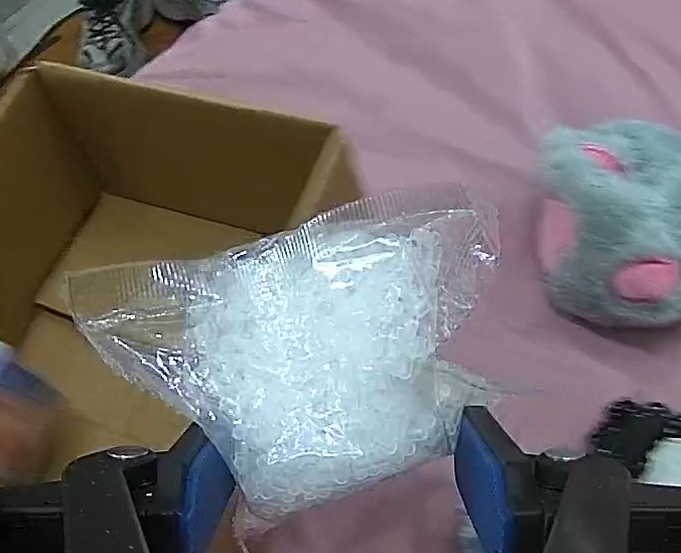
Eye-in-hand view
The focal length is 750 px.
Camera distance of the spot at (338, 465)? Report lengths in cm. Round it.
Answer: 12 cm
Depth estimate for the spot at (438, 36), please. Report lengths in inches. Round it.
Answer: 16 in
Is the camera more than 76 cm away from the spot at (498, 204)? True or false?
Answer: False
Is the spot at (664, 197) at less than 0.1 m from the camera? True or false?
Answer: False
